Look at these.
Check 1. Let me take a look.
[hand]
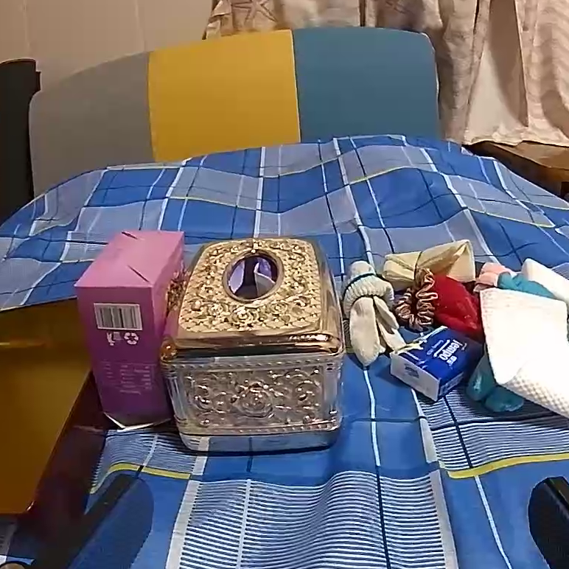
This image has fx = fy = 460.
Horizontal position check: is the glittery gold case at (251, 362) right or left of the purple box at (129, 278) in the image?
right
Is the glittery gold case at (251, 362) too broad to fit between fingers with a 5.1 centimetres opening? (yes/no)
yes
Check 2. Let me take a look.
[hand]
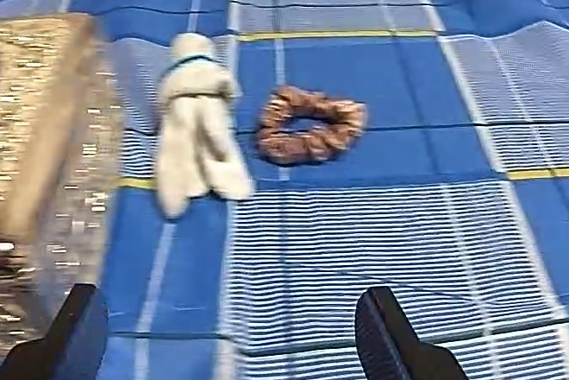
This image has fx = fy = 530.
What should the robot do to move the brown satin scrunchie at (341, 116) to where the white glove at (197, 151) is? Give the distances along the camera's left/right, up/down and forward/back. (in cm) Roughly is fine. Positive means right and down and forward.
-9, 2, -3
